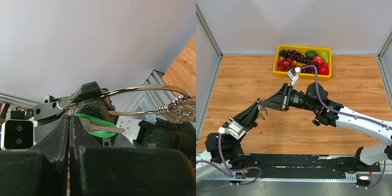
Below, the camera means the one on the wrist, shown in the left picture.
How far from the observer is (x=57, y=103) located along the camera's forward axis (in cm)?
19.5

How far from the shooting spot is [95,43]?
0.597 meters

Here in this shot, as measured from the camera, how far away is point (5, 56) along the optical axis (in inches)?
22.63

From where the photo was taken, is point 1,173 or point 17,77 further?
point 17,77

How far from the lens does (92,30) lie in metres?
0.567

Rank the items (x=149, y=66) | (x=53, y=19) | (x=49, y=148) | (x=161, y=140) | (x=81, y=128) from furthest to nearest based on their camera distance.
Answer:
(x=149, y=66) → (x=53, y=19) → (x=161, y=140) → (x=81, y=128) → (x=49, y=148)

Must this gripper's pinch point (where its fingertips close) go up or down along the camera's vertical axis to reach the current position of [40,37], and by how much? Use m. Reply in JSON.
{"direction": "up", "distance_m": 0.218}

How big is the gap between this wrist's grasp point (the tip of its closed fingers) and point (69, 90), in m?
0.571

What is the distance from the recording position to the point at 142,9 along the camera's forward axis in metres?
0.551

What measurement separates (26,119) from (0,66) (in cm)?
44.1

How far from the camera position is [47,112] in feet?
0.684

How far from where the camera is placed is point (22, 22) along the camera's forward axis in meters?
0.516

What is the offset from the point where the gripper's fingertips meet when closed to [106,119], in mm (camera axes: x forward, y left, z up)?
(25, -37, -3)

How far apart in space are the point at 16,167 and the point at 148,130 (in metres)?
0.409

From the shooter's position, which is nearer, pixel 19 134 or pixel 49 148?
pixel 49 148

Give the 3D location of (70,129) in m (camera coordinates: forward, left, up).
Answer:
(0.105, 0.017, -0.019)

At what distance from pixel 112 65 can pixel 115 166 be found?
0.646m

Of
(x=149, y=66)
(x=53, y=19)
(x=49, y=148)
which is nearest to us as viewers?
(x=49, y=148)

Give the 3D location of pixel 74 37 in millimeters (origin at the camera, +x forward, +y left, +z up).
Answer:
(573, 77, 202)

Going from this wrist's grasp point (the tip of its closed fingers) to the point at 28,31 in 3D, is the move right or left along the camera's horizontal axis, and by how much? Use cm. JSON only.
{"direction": "left", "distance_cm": 19.6}

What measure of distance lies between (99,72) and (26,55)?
0.910 ft

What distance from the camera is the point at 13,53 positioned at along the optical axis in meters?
0.575

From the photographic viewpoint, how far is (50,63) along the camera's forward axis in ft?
2.034

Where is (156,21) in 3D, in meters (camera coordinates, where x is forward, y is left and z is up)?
(0.580, -0.181, 0.241)

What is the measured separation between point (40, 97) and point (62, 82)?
0.416ft

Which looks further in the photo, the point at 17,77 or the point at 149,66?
the point at 149,66
